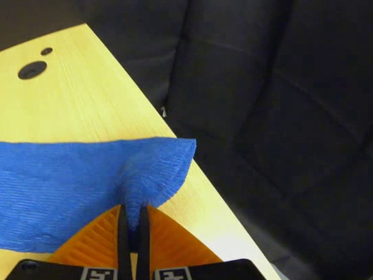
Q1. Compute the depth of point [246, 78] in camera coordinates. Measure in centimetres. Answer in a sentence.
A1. Seen from the camera, point [246, 78] lies at a depth of 56.9 cm.

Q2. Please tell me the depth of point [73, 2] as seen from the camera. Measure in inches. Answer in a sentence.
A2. From the lens, point [73, 2] is about 13.0 in away.

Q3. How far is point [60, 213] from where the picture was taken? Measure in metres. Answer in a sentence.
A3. Point [60, 213] appears at a camera distance of 0.163 m.

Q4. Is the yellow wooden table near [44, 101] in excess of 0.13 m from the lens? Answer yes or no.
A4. Yes

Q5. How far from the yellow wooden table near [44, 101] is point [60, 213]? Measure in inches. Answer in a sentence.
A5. Between point [60, 213] and the yellow wooden table near [44, 101], the distance is 7.2 in.

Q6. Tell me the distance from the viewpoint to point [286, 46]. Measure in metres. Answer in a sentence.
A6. From the viewpoint of this photo, point [286, 46] is 0.448 m away.

